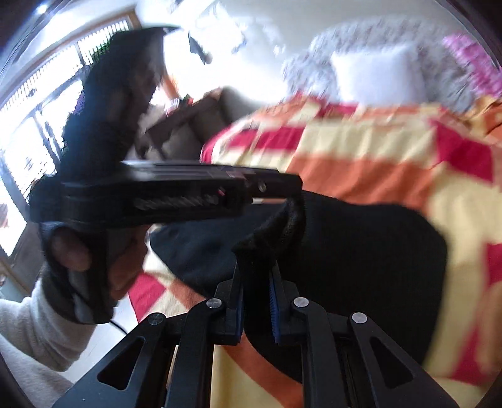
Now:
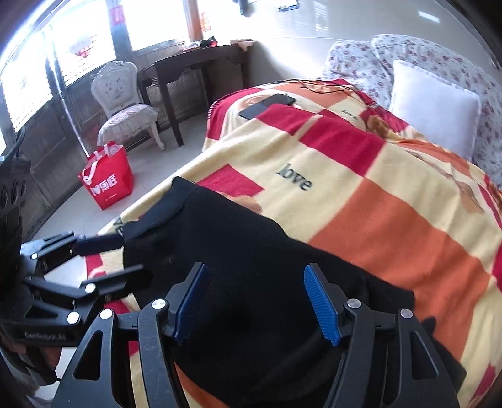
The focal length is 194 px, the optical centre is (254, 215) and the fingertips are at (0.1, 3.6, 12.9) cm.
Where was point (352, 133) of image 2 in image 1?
[284, 129]
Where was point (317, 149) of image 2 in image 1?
[265, 149]
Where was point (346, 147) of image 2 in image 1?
[282, 139]
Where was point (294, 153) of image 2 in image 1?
[252, 158]
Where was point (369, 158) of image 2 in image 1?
[296, 140]
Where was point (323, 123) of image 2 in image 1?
[267, 131]
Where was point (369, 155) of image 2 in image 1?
[296, 138]
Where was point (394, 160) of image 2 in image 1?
[312, 133]
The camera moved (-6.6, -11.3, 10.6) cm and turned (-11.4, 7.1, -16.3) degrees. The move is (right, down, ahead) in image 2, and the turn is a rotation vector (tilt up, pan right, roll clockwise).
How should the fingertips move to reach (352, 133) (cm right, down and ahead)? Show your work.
Match in image 1: (284, 129)
Lens distortion: too large to triangulate
Estimated depth ≈ 23.9 cm
Right of the camera ≈ 14.4 cm
Down from the camera ≈ -12.1 cm
From the fingertips = (right, down, depth) − fingertips = (14.4, -12.1, 23.9) − (0.1, 3.6, 12.9) = (14.3, -15.7, 11.0) cm
Between the fingers? no
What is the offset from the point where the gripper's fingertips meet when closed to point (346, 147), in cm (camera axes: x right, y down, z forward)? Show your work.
Match in image 1: (282, 139)
Lens distortion: too large to triangulate
Estimated depth ≈ 23.8 cm
Right of the camera ≈ 13.0 cm
Down from the camera ≈ -9.7 cm
From the fingertips = (right, down, depth) − fingertips = (13.0, -9.7, 23.8) − (0.1, 3.6, 12.9) = (12.9, -13.3, 10.9) cm
Between the fingers? no
